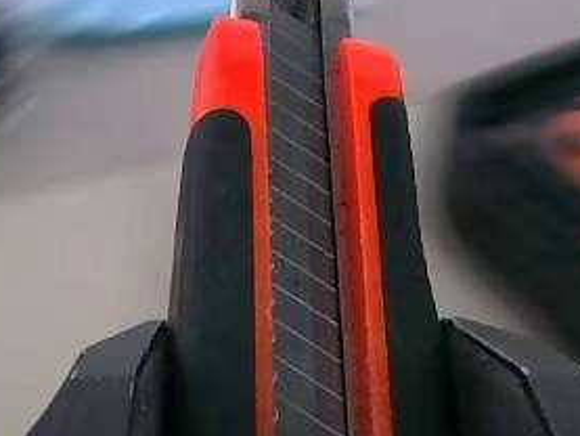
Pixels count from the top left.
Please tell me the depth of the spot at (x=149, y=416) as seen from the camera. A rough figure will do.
approximately 78 millimetres
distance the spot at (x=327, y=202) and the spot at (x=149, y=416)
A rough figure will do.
approximately 42 millimetres
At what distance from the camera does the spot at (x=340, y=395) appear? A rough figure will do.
approximately 89 millimetres
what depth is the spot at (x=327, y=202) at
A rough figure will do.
approximately 110 millimetres
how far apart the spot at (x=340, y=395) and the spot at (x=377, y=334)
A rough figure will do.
approximately 8 millimetres
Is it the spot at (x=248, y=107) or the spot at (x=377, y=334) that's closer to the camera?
the spot at (x=377, y=334)
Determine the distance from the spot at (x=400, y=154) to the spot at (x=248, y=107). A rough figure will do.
approximately 21 millimetres
